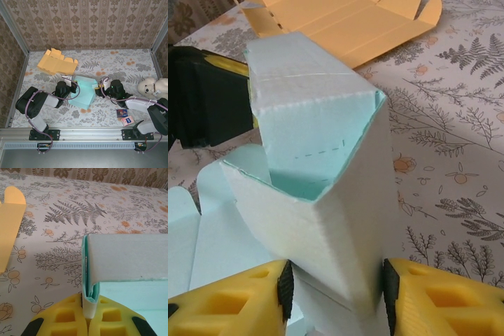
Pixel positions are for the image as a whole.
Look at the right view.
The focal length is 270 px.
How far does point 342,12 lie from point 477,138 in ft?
1.05

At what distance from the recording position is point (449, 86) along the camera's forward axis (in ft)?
0.92

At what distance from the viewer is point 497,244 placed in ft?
0.60

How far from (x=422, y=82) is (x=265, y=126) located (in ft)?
0.83

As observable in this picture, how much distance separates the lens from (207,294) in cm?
6.7

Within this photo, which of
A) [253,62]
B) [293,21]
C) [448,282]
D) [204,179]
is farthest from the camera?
[293,21]

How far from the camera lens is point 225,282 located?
2.86 inches

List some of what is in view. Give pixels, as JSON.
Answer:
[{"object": "box", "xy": [319, 140]}]

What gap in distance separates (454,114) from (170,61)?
235 millimetres

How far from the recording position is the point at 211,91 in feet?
0.59

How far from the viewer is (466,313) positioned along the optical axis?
0.191 feet

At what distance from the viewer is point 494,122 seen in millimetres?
241

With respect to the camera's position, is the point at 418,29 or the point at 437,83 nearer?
the point at 437,83

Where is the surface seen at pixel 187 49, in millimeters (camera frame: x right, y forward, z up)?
(-105, 191, 84)

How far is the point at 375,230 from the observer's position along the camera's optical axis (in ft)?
0.28

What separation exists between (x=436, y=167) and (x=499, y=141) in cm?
5.8

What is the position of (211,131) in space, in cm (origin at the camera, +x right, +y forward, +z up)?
(-8.9, 19.4, 2.6)

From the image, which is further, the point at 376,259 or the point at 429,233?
the point at 429,233
